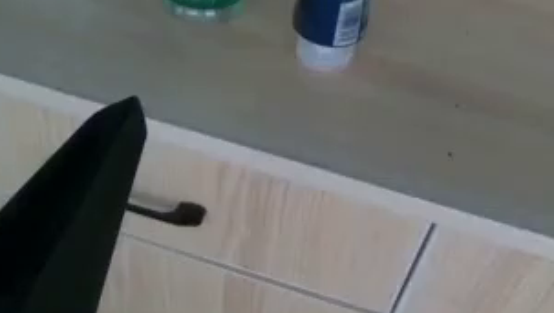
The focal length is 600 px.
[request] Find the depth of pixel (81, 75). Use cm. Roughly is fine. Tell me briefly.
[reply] Seen from the camera, pixel (81, 75) lies at a depth of 45 cm.
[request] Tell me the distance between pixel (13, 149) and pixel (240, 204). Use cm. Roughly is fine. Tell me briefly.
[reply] The distance separating pixel (13, 149) and pixel (240, 204) is roughly 18 cm.
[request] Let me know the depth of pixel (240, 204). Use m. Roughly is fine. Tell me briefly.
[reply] The depth of pixel (240, 204) is 0.44 m.
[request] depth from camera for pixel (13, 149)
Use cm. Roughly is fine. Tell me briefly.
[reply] Pixel (13, 149) lies at roughly 47 cm from the camera.
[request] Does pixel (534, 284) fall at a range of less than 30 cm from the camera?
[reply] Nope
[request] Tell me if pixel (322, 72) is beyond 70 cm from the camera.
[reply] Nope
